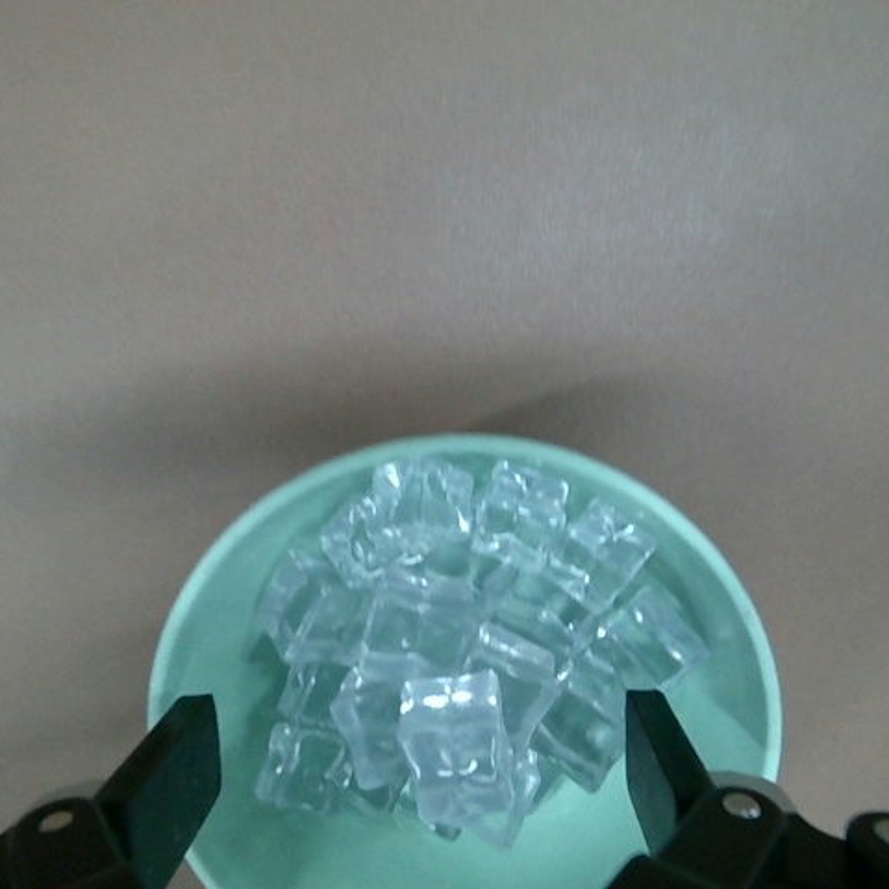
jaw tips to the pale green bowl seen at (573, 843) forward along the approach axis (m):
0.014
the pale green bowl lateral offset relative to the gripper (m; positive means right):
+0.038
Gripper-view vertical move to the pale green bowl:
down
